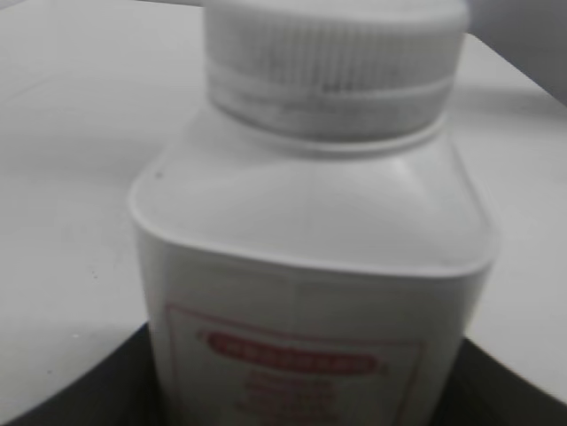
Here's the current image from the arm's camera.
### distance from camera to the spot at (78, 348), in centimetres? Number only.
14.0

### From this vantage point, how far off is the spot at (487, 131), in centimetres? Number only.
32.6

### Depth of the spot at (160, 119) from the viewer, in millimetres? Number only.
297

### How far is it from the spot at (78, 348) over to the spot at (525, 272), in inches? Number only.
7.1

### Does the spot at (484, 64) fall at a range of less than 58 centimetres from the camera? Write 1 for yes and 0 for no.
1

